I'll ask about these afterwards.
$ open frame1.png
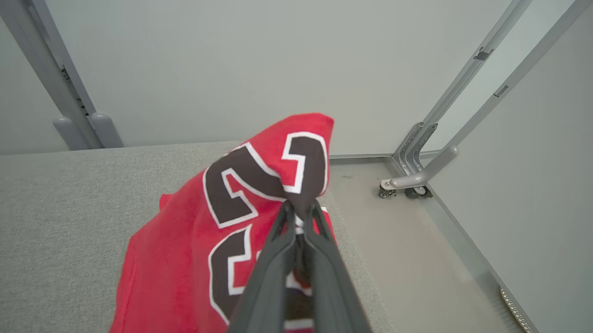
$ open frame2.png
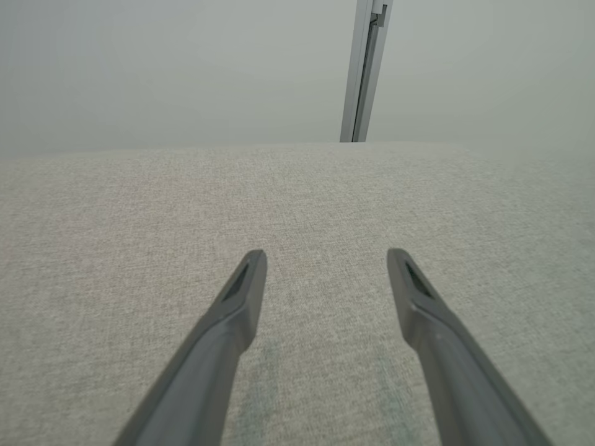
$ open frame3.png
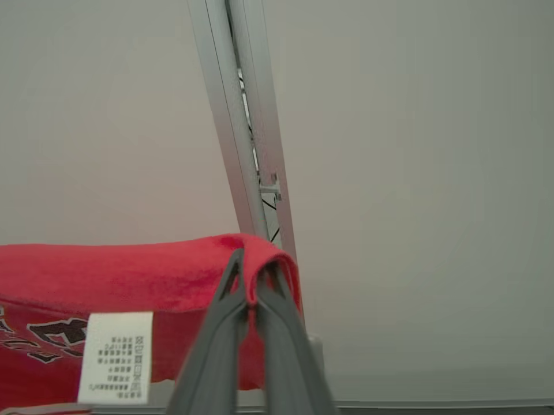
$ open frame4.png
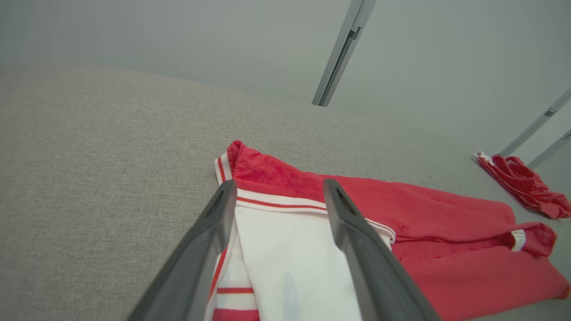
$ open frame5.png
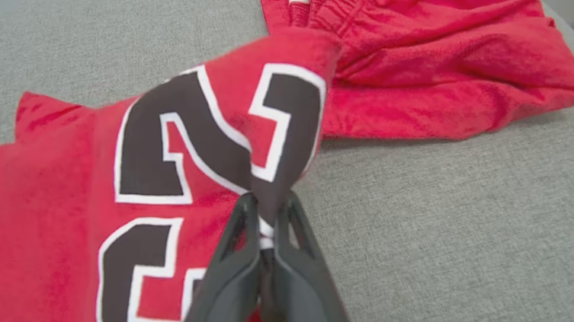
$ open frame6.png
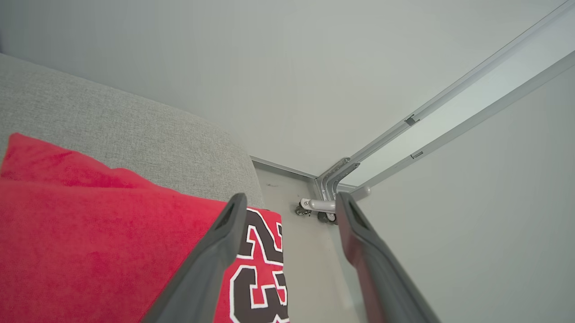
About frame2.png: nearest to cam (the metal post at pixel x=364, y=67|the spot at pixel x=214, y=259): the spot at pixel x=214, y=259
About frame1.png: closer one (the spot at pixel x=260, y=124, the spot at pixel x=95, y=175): the spot at pixel x=95, y=175
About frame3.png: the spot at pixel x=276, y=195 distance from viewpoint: 37.2 cm
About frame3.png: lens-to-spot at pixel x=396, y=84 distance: 31.6 cm
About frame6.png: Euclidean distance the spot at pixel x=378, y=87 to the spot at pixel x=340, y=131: 16.9 cm
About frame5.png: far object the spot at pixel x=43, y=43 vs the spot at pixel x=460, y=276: the spot at pixel x=43, y=43
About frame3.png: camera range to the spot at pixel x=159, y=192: 38.4 cm
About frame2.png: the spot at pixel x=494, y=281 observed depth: 16.3 cm
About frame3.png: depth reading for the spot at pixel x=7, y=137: 37.0 cm
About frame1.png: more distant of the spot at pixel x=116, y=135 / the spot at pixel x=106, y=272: the spot at pixel x=116, y=135
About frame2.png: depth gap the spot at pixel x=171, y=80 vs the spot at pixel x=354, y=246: 36.6 cm
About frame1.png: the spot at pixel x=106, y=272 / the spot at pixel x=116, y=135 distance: 48.5 cm
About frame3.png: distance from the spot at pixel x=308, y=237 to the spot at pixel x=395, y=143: 15.4 cm
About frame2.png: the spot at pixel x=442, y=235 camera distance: 19.6 cm
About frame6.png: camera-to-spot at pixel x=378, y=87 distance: 58.9 cm
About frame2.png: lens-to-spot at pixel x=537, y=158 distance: 33.9 cm
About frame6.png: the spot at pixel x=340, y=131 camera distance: 71.0 cm
